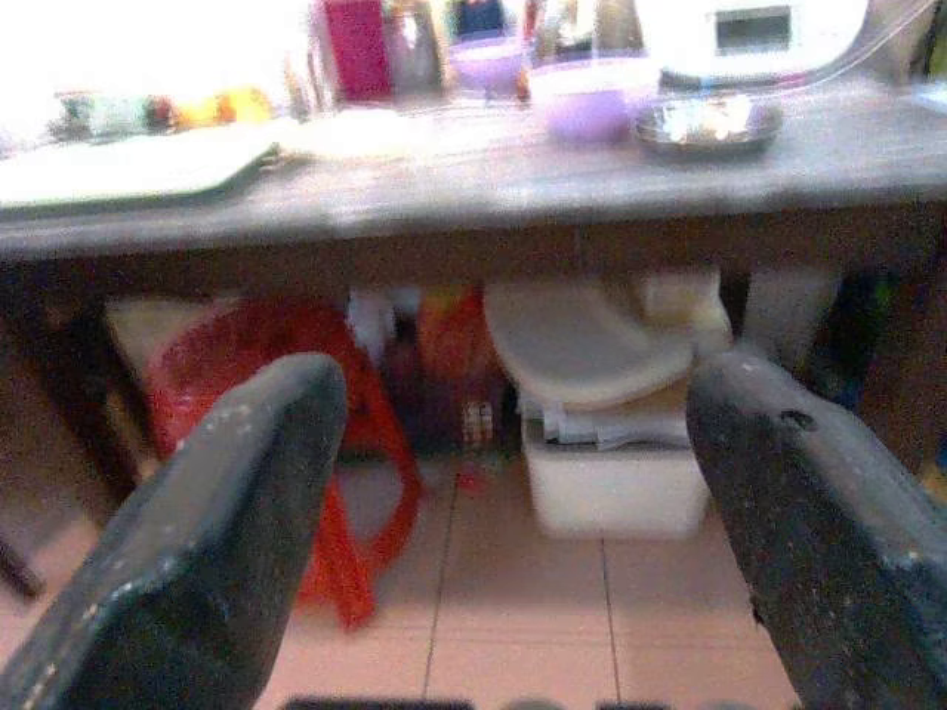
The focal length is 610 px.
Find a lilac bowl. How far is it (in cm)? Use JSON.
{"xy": [489, 65], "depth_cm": 87.2}
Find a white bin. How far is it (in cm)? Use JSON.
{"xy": [626, 491], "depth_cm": 97.1}
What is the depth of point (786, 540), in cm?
7.2
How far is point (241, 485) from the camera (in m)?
0.064
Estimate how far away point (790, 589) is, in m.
0.072
